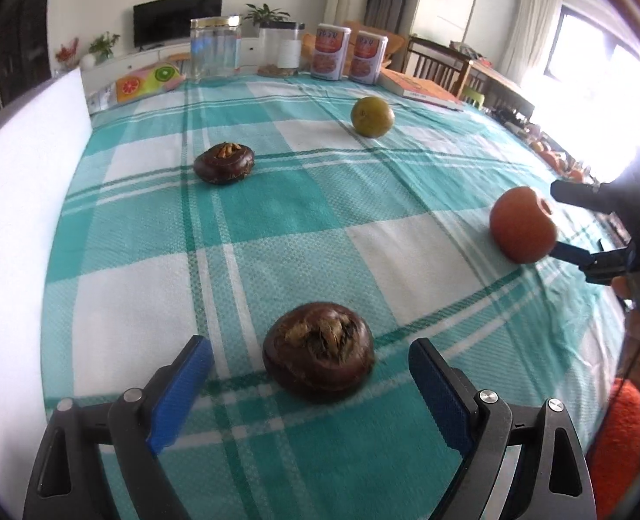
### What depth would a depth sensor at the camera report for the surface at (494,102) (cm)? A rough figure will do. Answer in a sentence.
It's 232 centimetres away.

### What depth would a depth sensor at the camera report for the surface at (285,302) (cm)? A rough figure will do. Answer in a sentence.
It's 14 centimetres away.

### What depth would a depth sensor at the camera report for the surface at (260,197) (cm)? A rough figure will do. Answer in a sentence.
It's 18 centimetres away.

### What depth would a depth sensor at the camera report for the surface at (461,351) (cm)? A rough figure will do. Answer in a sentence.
It's 13 centimetres away.

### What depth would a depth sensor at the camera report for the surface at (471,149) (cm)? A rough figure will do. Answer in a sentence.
It's 35 centimetres away.

